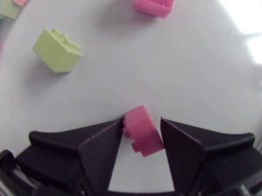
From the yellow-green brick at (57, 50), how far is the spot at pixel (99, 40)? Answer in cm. approx 4.2 cm
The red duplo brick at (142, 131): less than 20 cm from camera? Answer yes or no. Yes
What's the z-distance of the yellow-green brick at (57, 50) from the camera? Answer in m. I'd estimate 0.070 m.
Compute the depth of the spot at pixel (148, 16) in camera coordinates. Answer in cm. Maybe 9.6 cm.
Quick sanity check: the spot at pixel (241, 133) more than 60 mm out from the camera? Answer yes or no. Yes
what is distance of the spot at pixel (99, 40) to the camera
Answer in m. That's 0.100 m.
